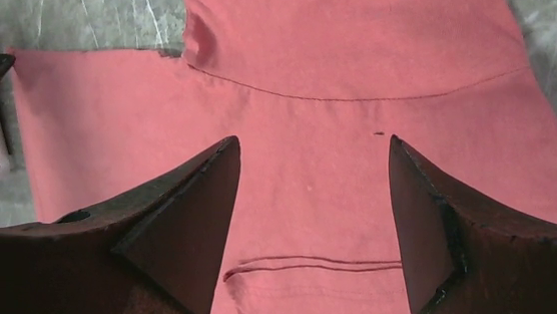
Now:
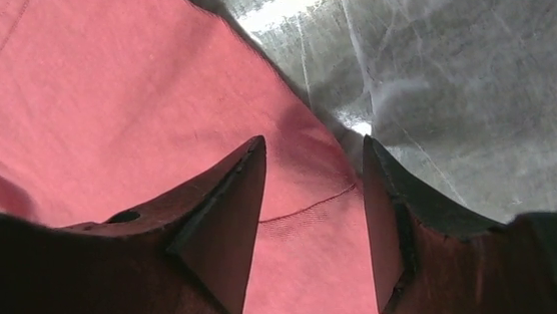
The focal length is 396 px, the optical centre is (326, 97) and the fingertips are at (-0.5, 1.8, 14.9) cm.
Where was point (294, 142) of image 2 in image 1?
[482, 24]
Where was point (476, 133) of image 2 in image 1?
out of view
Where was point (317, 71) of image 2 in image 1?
out of view
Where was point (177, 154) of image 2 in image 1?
[364, 24]
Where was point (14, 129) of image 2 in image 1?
out of view
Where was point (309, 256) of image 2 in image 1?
[451, 135]
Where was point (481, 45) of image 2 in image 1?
out of view
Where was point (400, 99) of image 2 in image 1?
out of view
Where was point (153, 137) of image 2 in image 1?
[349, 7]
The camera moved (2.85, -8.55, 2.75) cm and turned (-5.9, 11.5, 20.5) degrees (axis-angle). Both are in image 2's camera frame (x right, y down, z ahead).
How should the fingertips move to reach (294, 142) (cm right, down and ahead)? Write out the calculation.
Match in image 1: (482, 24)
Lens distortion: small
With the camera's turn undone = (482, 24) rotated by (5.9, -11.5, -20.5) degrees = (359, -49)
Shift in y = -49 − 142 = -191 px
Pixels from centre = -49 − 97 = -146 px
Depth = (focal length × move down − pixels from centre × move ahead) / shift = (396 × (-8.55) − (-146) × 2.75) / (-191) = (-3385.8 − (-401.5)) / (-191) = -2984.3 / (-191) = 15.6 cm
Right of the camera = (x − centre x) × depth / focal length = (294 − 326) × 15.6 / 396 = -1.3 cm
Down from the camera = (y − centre y) × depth / focal length = (142 − 97) × 15.6 / 396 = 1.8 cm
Offset = (right, down, depth) − fingertips = (-1.3, 1.8, 15.6) − (-0.5, 1.8, 14.9) = (-0.8, 0.0, 0.7) cm
Between the fingers? maybe
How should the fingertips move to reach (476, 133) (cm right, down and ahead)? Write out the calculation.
Match in image 1: out of view, so can't triangulate
Depth ≈ 14.3 cm
Right of the camera = (x − centre x) × depth / focal length = (476 − 326) × 14.3 / 396 = 5.4 cm
Down from the camera = (y − centre y) × depth / focal length = (133 − 97) × 14.3 / 396 = 1.3 cm
Offset = (right, down, depth) − fingertips = (5.4, 1.3, 14.3) − (-0.5, 1.8, 14.9) = (5.9, -0.5, -0.6) cm
Between the fingers? no
